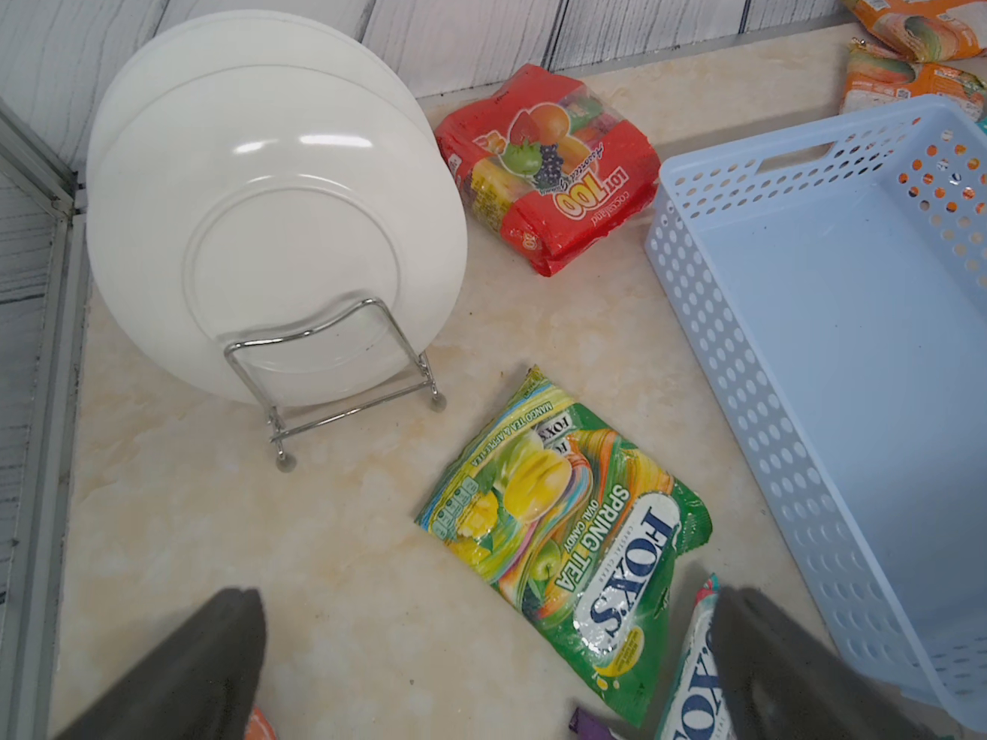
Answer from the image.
1. Is the gripper going to be short of the red bag located at (553,162) even after moving 10in in the direction it points?
Options: Yes | No
Yes
